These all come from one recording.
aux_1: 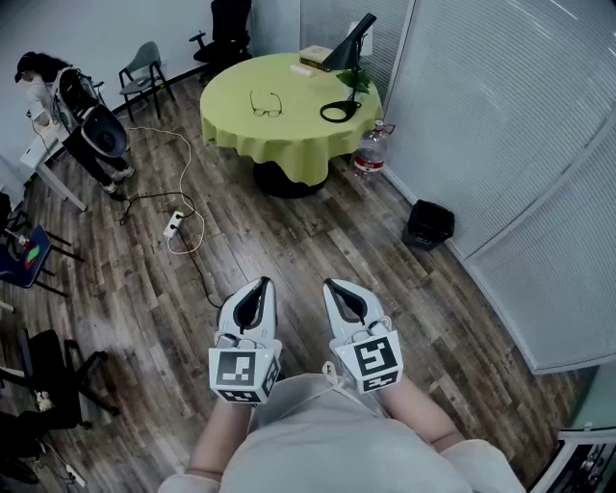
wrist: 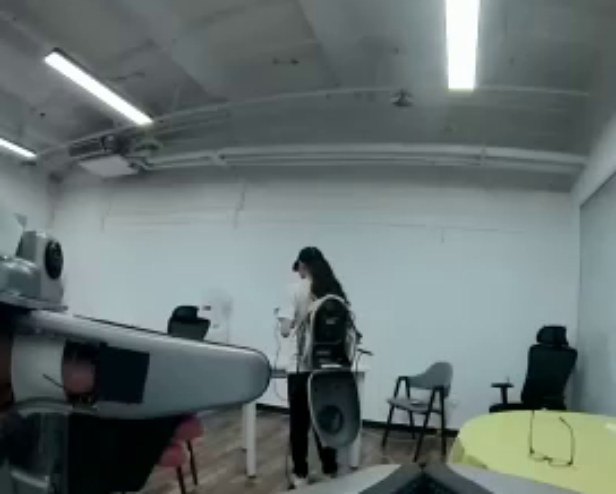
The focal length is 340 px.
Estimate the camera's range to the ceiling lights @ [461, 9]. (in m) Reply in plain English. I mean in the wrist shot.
The estimated depth of the ceiling lights @ [461, 9] from the camera is 1.63 metres.
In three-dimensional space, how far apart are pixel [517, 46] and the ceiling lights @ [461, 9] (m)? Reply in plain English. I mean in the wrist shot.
The distance of pixel [517, 46] from the ceiling lights @ [461, 9] is about 1.42 metres.
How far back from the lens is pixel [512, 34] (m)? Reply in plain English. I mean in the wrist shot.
As far as I can tell, pixel [512, 34] is 2.42 metres from the camera.
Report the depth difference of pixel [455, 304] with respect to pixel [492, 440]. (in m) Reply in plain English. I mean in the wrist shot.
Relative to pixel [492, 440], pixel [455, 304] is further back by 2.18 metres.
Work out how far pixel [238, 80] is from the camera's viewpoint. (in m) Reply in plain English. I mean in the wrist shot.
The estimated depth of pixel [238, 80] from the camera is 4.16 metres.
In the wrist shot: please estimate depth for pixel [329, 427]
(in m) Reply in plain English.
Measured from the camera, pixel [329, 427] is 1.78 metres away.
